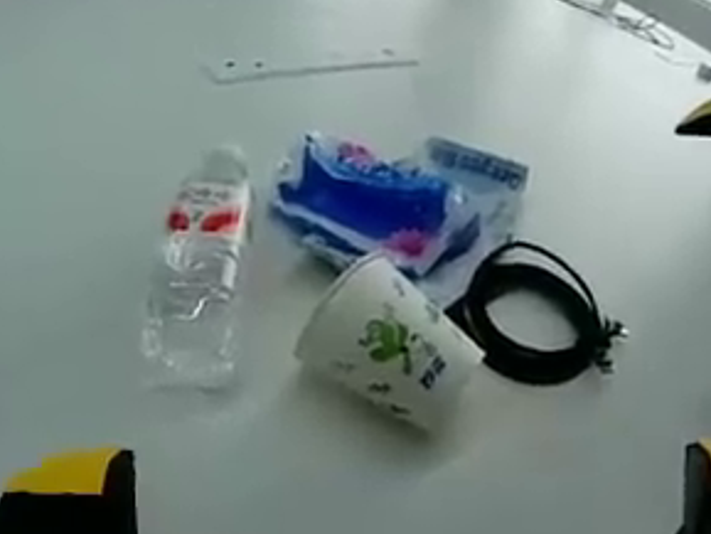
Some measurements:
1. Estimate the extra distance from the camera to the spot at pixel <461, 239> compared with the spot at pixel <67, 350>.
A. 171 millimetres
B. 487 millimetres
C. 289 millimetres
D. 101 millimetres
D. 101 millimetres
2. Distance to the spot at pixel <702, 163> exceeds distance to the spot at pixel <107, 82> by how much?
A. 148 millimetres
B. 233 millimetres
A. 148 millimetres
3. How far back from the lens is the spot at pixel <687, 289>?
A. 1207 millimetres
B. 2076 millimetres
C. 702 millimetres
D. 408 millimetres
D. 408 millimetres
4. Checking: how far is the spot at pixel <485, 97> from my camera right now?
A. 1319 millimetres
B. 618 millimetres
B. 618 millimetres
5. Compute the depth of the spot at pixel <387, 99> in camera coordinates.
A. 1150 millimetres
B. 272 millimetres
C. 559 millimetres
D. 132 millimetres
C. 559 millimetres
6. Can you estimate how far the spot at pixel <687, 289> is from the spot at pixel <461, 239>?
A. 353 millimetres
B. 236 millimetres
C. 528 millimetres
B. 236 millimetres
